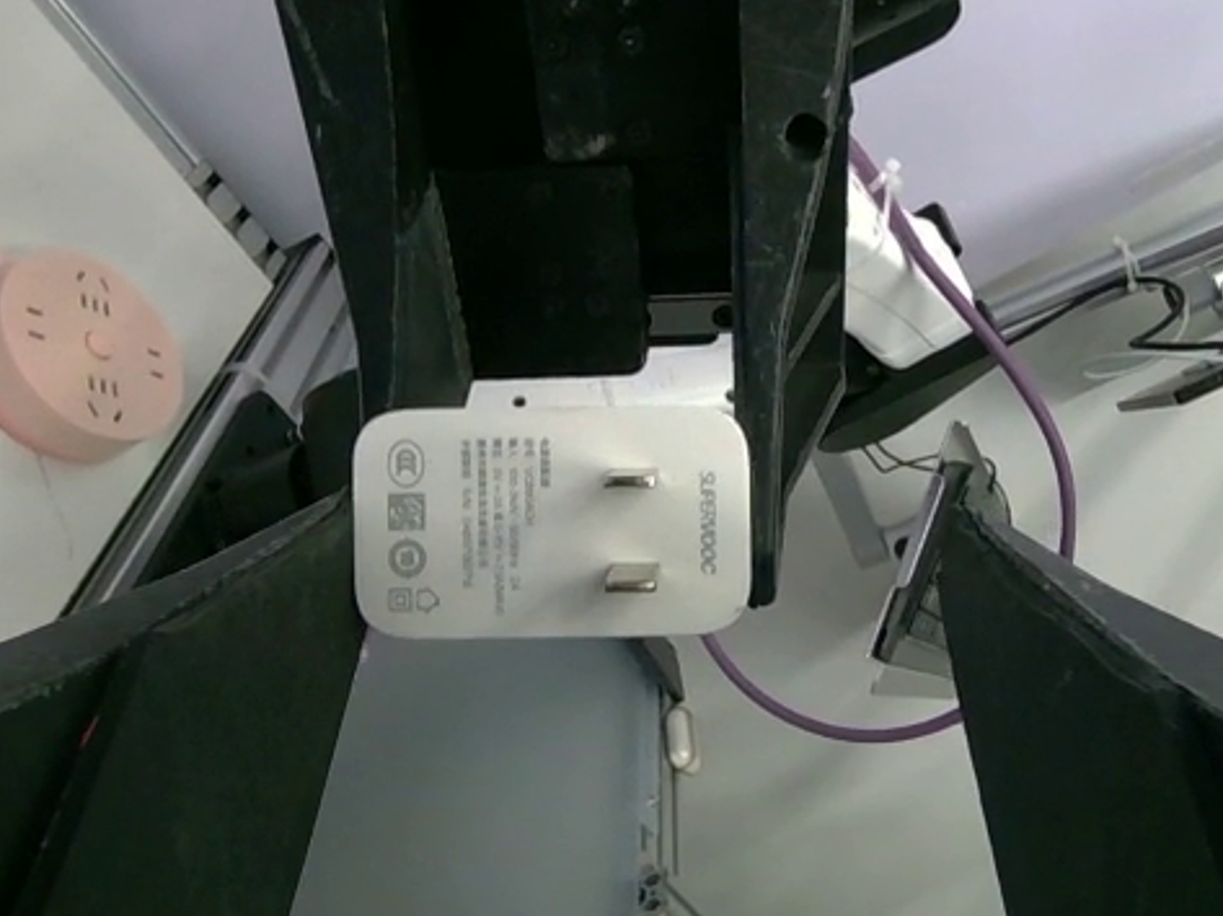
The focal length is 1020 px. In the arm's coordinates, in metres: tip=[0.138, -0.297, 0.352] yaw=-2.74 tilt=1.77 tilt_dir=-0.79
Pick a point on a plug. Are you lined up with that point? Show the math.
Plug: at (552, 526)
Going straight down, the gripper lands: left of the picture
Offset right in the picture ≈ -0.012 m (measured parallel to the ground, though from here the point appears right of the landing spot)
Offset up in the picture ≈ -0.012 m
Picture right, in the arm's axes = (cos(yaw), sin(yaw)) = (cos(-2.74), sin(-2.74)) = (-0.920, -0.391)
Picture up, in the arm's axes = (-sin(yaw), cos(yaw)) = (0.391, -0.920)
Move = offset right · picture right + offset up · picture up = -0.012 · (-0.920, -0.391) + (-0.012) · (0.391, -0.920) = (0.006, 0.016) m
New position = tip + move = (0.138, -0.297) + (0.006, 0.016) = (0.144, -0.281) m
Distance to move = √(0.006² + 0.016²) = 0.017 m
Lined up (within 0.02 m)? 0.017 < 0.02, so yes
